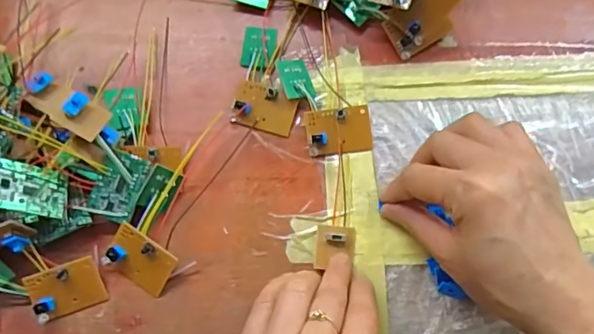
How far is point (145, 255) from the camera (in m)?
0.31
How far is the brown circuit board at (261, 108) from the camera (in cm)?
35.1
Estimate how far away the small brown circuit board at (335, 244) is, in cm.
32.0
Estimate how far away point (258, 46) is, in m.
0.36
